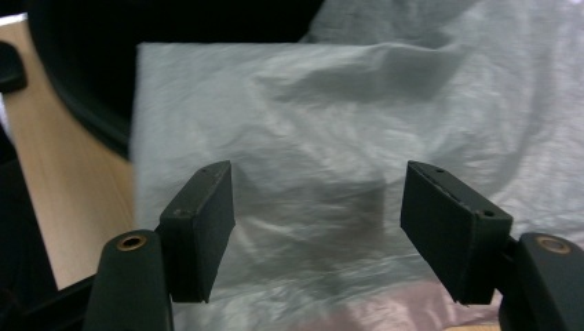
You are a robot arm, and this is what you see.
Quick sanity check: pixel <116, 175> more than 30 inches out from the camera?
no

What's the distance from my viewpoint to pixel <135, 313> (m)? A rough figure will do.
Approximately 0.05 metres.

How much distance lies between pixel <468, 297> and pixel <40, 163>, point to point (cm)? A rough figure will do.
Straight line: 47 centimetres.

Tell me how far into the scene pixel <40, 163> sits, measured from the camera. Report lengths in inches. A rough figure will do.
About 15 inches from the camera.

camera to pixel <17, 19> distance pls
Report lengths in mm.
Roughly 477 millimetres from the viewpoint.

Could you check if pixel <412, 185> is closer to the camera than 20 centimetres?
yes

